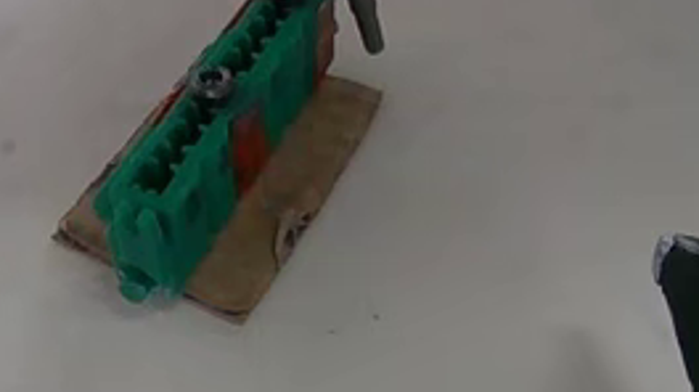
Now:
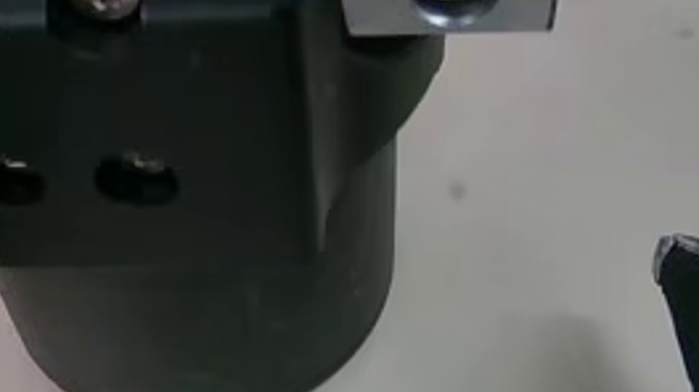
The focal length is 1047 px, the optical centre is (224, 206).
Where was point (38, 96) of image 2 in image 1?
out of view
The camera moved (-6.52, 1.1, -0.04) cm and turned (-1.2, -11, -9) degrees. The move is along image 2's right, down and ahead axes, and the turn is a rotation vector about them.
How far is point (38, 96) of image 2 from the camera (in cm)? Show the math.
Match in image 1: out of view, so can't triangulate
Depth ≈ 6.7 cm
